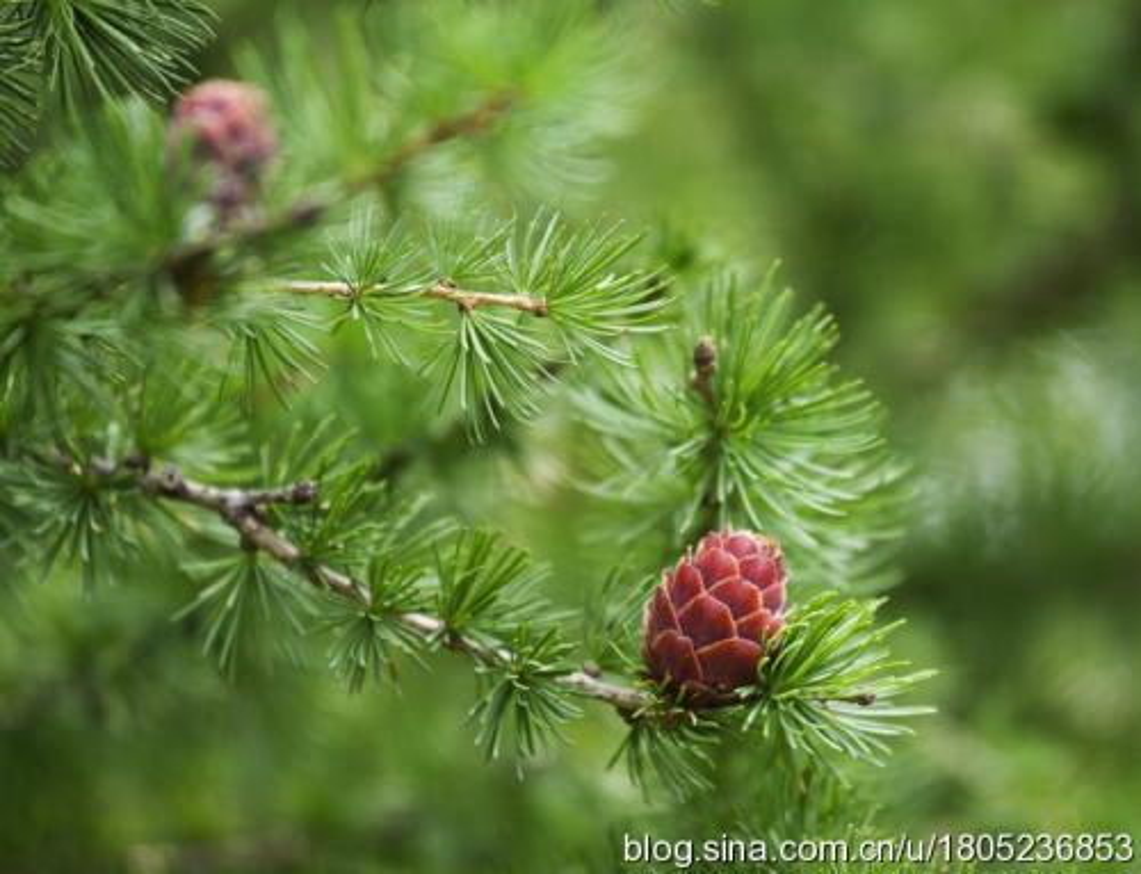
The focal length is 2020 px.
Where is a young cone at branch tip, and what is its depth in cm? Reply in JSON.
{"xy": [715, 614], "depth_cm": 26.5}
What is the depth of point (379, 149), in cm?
35.7
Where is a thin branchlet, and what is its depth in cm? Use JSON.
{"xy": [359, 594], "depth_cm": 27.6}
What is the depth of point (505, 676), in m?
0.27
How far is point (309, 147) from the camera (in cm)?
35.6
